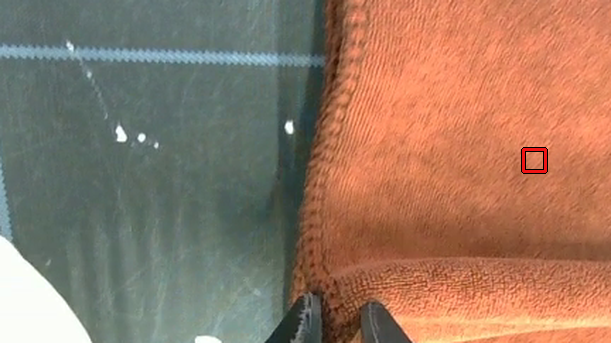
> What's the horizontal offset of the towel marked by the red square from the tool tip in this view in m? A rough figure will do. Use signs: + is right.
+0.07
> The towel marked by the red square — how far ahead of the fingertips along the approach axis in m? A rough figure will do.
0.06
